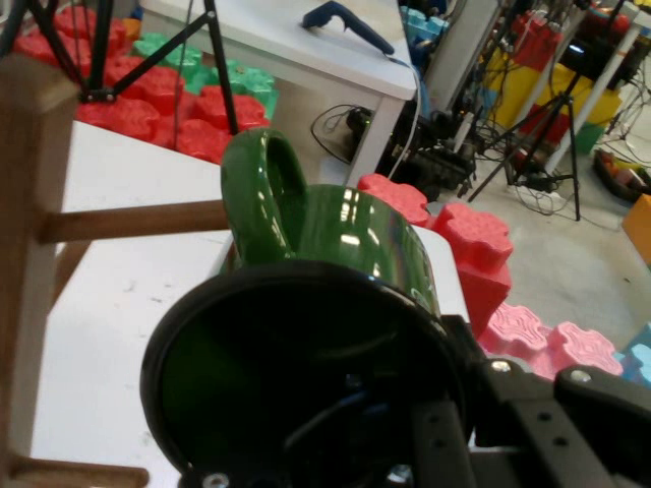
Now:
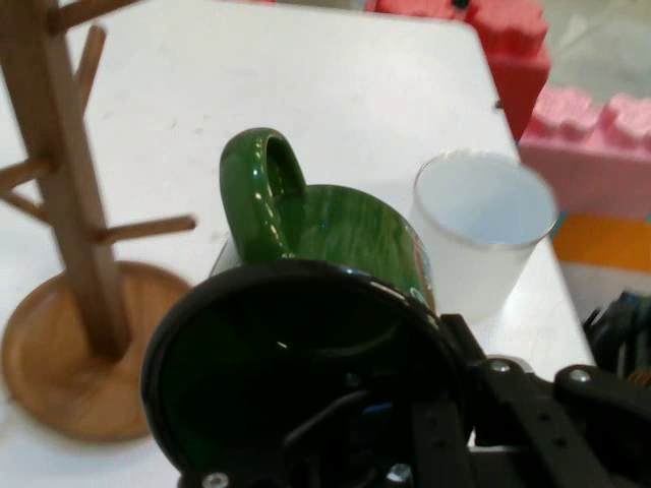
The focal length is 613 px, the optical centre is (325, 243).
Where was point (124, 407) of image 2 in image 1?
out of view
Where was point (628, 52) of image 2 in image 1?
[564, 272]
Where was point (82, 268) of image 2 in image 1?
out of view
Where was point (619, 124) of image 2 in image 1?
[566, 353]
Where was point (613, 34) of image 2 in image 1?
[552, 253]
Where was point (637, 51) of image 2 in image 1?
[572, 273]
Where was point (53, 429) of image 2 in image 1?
out of view
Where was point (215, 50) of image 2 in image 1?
hidden
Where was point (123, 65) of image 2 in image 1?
hidden
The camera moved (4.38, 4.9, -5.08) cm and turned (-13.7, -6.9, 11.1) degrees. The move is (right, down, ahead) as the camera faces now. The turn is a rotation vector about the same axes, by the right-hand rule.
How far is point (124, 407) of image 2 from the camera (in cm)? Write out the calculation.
Same point in image 1: out of view, so can't triangulate
Depth by eye ~ 41.6 cm
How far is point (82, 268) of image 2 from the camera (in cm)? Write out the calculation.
Same point in image 1: out of view, so can't triangulate
Depth by eye ~ 35.7 cm
